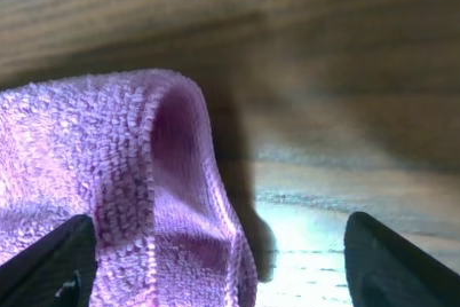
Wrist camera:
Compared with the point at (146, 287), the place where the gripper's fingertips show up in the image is higher.
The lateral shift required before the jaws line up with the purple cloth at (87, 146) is 2 in to the left.
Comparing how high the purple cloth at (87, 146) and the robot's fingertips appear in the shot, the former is higher.
